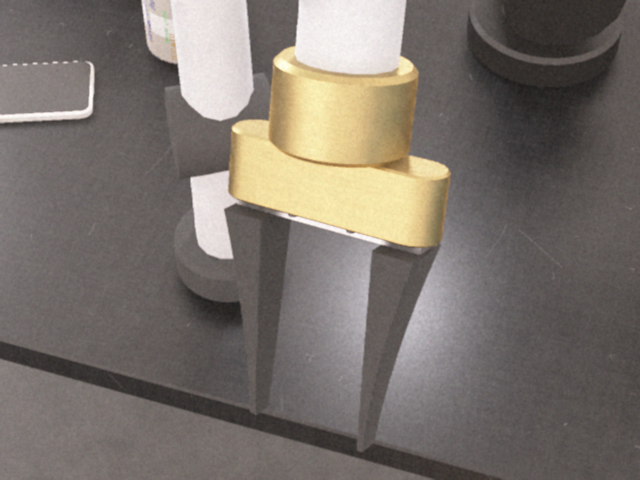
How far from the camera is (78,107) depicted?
4.020 ft

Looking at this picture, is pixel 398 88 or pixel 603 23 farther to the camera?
pixel 603 23

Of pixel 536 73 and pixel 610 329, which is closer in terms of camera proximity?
pixel 610 329

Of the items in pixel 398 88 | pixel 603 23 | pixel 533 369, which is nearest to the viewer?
pixel 398 88

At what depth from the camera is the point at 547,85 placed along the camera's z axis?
49.15 inches

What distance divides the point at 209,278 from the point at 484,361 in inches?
8.68

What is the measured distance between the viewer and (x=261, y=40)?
1296 mm

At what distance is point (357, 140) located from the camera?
0.66 m

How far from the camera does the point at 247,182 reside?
28.27 inches

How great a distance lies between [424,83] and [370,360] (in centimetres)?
58.5

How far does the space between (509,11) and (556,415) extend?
36.9 centimetres

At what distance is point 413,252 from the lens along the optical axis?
0.69m

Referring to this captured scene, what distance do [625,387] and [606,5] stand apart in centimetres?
34.9

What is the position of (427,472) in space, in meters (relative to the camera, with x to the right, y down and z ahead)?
(0.079, 0.171, 1.019)

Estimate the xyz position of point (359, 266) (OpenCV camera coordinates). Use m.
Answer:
(0.032, 0.021, 1.118)

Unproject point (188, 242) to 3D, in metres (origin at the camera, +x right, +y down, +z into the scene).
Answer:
(-0.103, 0.002, 1.089)

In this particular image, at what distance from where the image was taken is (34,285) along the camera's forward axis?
110.5 cm

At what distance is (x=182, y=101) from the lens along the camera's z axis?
0.97m

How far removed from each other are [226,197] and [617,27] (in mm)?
441

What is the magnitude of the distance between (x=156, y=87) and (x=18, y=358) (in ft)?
0.98

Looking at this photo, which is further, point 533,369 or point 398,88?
point 533,369

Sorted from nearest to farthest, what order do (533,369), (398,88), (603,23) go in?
(398,88), (533,369), (603,23)

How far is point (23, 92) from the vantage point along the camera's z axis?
1.24 meters
